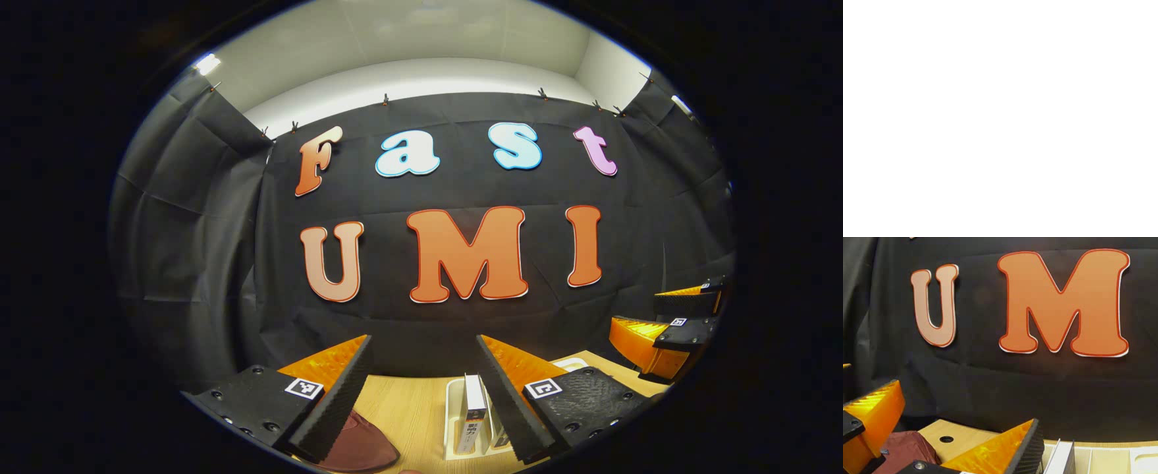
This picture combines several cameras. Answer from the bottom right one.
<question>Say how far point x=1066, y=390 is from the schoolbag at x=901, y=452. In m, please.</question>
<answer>About 0.526 metres apart.</answer>
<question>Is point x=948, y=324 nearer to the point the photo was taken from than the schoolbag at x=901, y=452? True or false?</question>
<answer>false</answer>
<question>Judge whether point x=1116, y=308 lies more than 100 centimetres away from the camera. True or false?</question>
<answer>false</answer>
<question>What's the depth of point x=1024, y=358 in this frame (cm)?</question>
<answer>Roughly 68.0 centimetres from the viewpoint.</answer>
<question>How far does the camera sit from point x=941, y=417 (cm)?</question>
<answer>Somewhere near 88.8 centimetres.</answer>
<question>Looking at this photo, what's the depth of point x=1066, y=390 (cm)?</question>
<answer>64.7 centimetres, roughly.</answer>
